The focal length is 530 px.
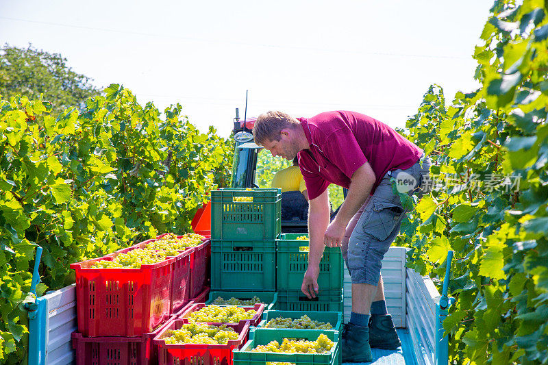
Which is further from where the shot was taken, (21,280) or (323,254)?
(323,254)

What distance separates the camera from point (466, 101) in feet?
8.12

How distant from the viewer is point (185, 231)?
23.8 feet

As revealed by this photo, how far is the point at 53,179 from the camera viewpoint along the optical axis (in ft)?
10.4

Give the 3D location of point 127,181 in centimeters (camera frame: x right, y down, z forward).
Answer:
(-165, -2, 590)

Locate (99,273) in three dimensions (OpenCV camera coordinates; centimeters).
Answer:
(-112, 58, 337)

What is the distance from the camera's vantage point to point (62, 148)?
3623mm

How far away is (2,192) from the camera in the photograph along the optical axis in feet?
9.25

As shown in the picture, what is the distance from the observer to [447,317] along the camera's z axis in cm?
213

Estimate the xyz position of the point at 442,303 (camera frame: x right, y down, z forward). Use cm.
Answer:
(78, 56, 244)

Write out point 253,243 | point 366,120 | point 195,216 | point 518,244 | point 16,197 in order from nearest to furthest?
point 518,244
point 16,197
point 366,120
point 253,243
point 195,216

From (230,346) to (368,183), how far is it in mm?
1331

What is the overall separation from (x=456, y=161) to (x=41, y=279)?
8.70ft

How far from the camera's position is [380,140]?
148 inches

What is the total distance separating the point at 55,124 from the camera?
356cm

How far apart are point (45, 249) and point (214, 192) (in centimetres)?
164

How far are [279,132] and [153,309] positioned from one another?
57.0 inches

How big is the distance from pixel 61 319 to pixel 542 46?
297cm

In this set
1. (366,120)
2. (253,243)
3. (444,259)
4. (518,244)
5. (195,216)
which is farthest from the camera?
(195,216)

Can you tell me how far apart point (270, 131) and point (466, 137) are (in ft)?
4.98

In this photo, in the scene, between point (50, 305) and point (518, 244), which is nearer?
point (518, 244)

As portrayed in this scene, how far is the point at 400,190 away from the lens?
3359 millimetres

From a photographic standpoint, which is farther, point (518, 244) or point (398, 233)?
point (398, 233)
